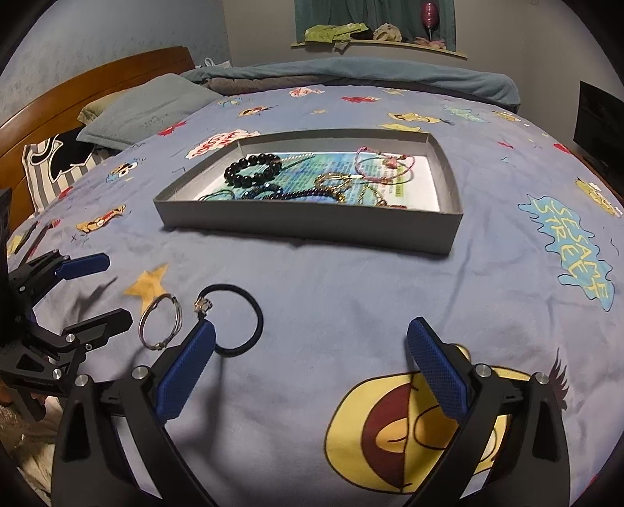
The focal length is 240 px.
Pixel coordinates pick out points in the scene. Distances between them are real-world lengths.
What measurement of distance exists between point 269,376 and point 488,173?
1.090 feet

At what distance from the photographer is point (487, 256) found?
144 millimetres

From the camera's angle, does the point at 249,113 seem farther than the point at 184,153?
Yes

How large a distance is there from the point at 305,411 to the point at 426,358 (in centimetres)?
6.3

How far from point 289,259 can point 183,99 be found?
1.164 m

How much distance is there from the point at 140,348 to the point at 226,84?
1.355 metres

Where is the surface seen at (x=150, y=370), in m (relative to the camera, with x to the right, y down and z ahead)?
(-0.056, 0.040, 0.064)

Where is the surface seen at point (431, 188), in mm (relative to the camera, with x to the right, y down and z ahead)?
(125, -68, 214)

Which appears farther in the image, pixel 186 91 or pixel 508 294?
pixel 186 91

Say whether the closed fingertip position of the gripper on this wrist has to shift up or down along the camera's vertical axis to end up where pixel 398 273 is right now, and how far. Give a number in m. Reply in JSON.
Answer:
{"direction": "up", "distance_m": 0.025}

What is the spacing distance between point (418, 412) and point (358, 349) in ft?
0.154

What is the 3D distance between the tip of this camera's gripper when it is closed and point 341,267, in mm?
44

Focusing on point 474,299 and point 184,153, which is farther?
point 184,153

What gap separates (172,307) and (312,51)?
2411 mm

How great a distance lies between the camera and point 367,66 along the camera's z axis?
2.788 feet

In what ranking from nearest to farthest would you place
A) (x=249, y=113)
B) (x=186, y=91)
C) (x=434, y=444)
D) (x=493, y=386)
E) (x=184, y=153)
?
1. (x=493, y=386)
2. (x=434, y=444)
3. (x=184, y=153)
4. (x=249, y=113)
5. (x=186, y=91)

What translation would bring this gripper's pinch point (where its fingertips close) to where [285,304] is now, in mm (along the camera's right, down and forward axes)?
(-15, -7, 14)

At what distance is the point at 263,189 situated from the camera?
0.255 m

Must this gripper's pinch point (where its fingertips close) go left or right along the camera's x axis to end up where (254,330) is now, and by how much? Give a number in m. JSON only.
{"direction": "left", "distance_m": 0.033}

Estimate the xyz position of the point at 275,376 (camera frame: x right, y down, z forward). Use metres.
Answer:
(-0.018, 0.064, 0.115)

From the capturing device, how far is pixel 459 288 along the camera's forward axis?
0.125m

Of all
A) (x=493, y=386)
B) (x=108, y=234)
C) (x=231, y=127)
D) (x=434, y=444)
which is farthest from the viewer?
(x=231, y=127)

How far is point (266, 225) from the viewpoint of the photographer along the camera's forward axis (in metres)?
0.187

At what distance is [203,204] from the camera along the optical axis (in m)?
0.194

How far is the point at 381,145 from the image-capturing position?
0.929 ft

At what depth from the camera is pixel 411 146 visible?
0.268 metres

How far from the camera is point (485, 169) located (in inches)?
9.71
